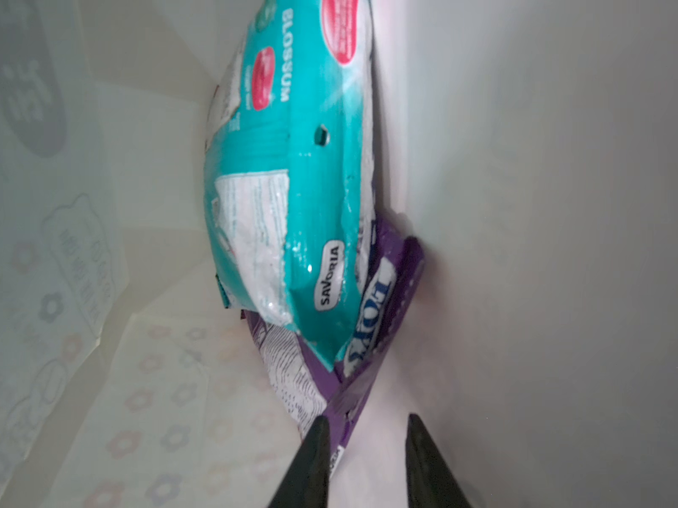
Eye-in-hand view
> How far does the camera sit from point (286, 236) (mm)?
About 96 millimeters.
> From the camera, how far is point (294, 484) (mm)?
About 65 millimeters.
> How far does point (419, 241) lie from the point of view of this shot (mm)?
About 95 millimeters.
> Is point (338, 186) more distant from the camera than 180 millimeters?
Nope.
